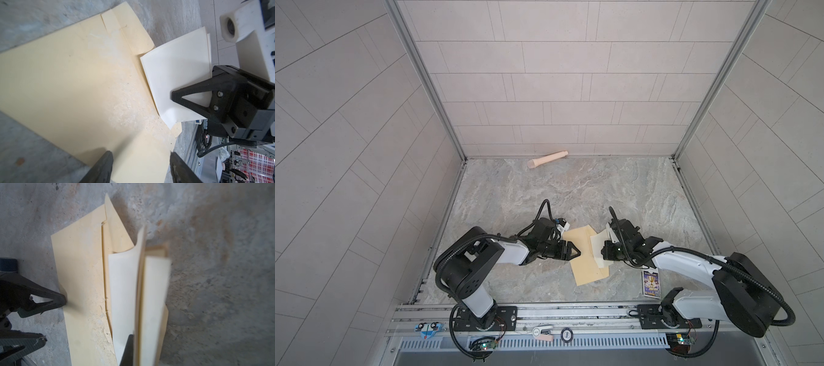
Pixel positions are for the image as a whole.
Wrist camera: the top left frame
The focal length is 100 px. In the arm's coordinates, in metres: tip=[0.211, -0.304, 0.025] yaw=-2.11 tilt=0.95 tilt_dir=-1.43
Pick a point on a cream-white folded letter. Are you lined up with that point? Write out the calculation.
Cream-white folded letter: at (174, 71)
Spot straight below the gripper: (124, 149)
Error right in the picture ≈ 0.070 m
Error up in the picture ≈ 0.090 m
Picture right, in the arm's axes = (cos(yaw), sin(yaw)) = (cos(-2.11), sin(-2.11)) = (-0.513, -0.858)
Picture up, in the arm's axes = (-sin(yaw), cos(yaw)) = (0.858, -0.513)
Move = error right × picture right + error up × picture up = 0.070 × (-0.513, -0.858) + 0.090 × (0.858, -0.513) = (0.041, -0.106) m
Target = tip + move = (0.211, -0.304) + (0.041, -0.106) = (0.252, -0.410) m
Distance to move = √(0.041² + (-0.106)²) = 0.114 m
Lined up (within 0.02 m)? 0.114 ≥ 0.02, so no
